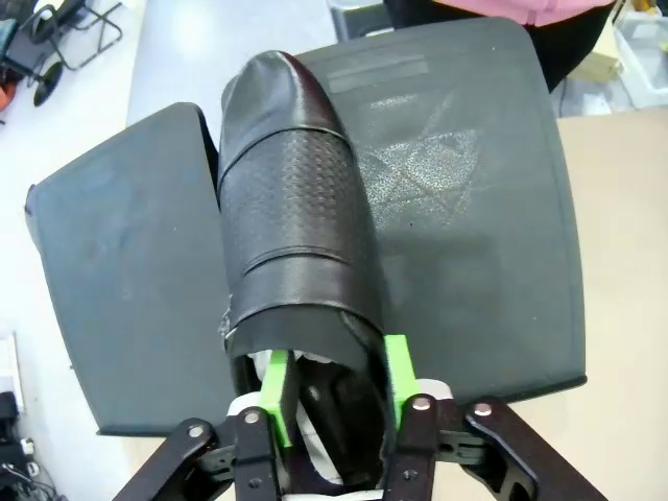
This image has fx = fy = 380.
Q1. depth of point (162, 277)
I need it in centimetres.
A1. Approx. 26.1 cm

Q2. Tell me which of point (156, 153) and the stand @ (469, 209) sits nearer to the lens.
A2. The stand @ (469, 209)

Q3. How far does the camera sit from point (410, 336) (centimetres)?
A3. Approx. 23.2 cm

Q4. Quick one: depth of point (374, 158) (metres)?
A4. Approx. 0.223 m

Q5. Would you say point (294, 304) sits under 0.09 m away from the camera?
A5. No

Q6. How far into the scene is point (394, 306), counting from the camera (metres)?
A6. Approx. 0.232 m

